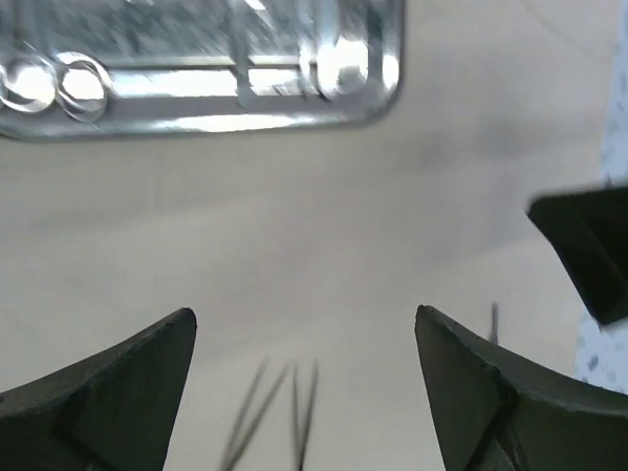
Estimate how far the point at (237,212) lies from the point at (117,147) in the physical scene. Give it in m. -> Roughly 0.076 metres in a straight line.
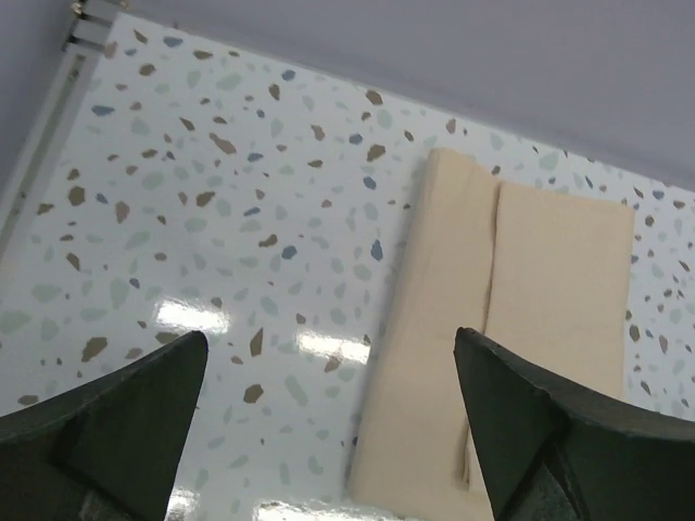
Estimate how far the point at (339,65) lies from the point at (357,127) in the physical scene. Give it in m. -> Roughly 0.077 metres in a straight line.
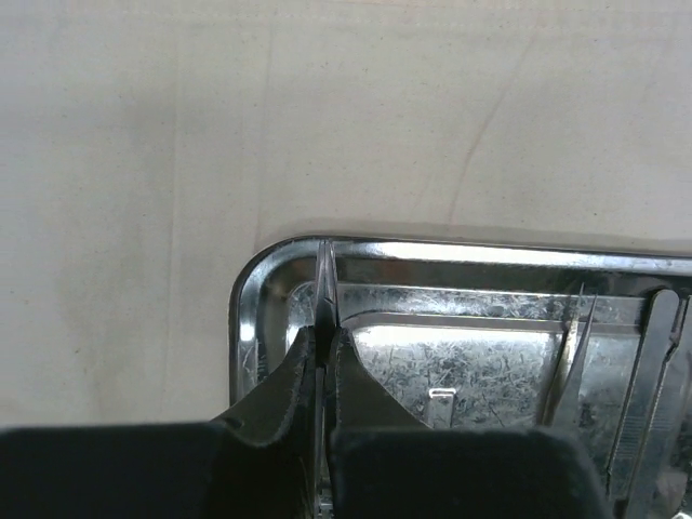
Estimate how far the point at (350,374) lies from the point at (564,418) in the physical scene. Give it in m. -> Roughly 0.145 metres in a straight line.
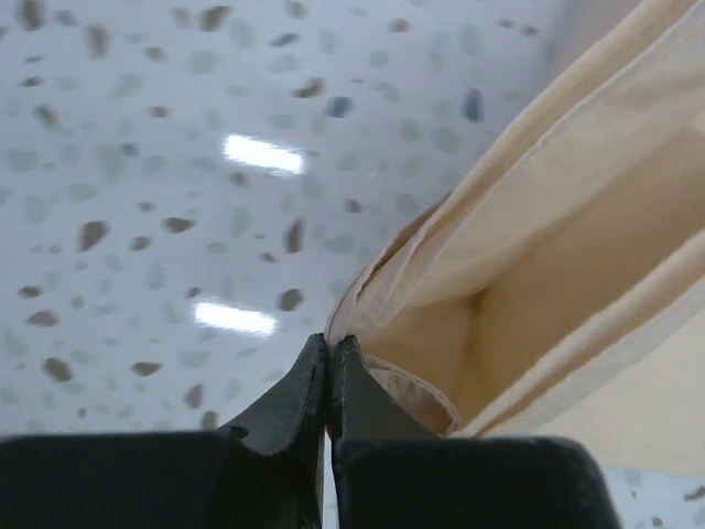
Estimate how far the point at (449,121) lies from the point at (93,303) in the physical scene. Give it in m. -> Roughly 0.273 metres in a straight line.
